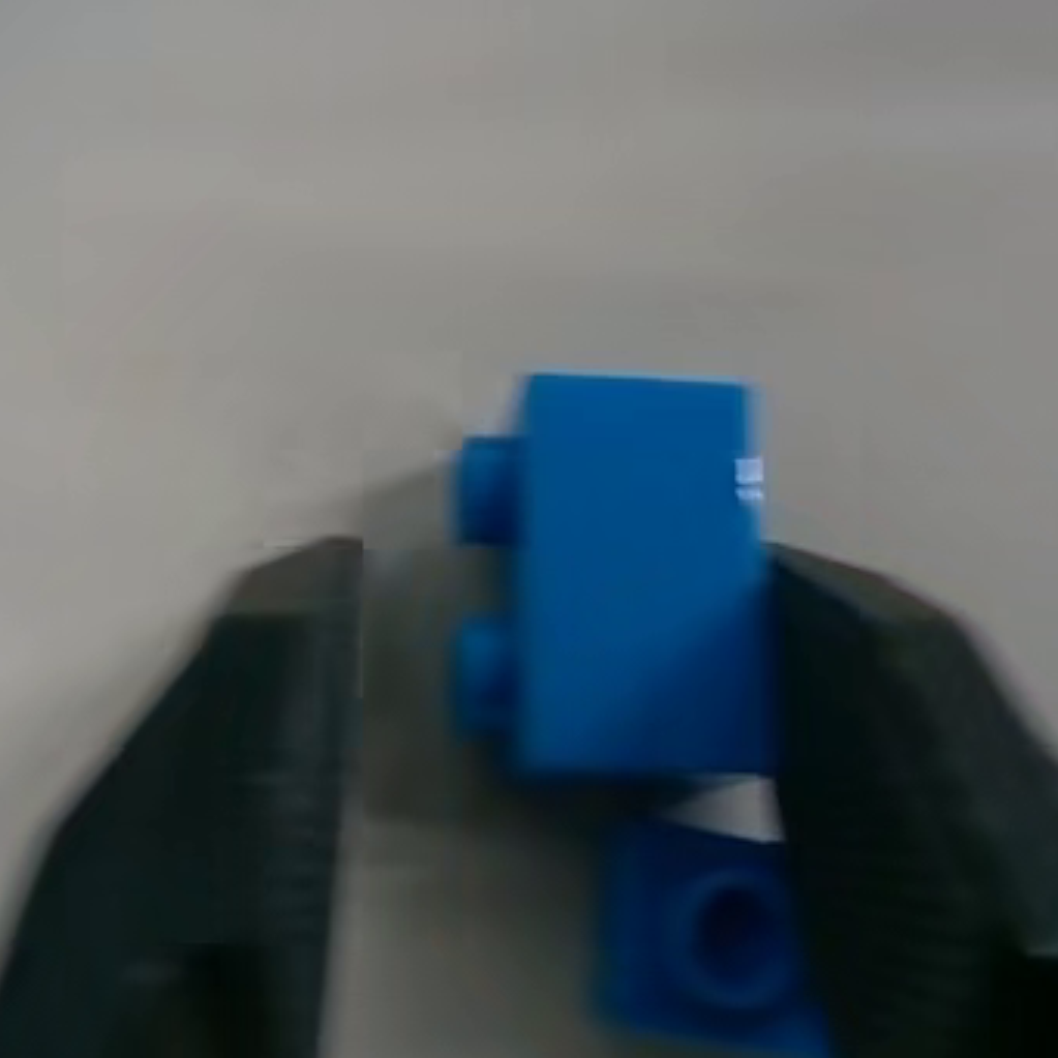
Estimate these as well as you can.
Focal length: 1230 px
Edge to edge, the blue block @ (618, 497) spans 2.0 centimeters.
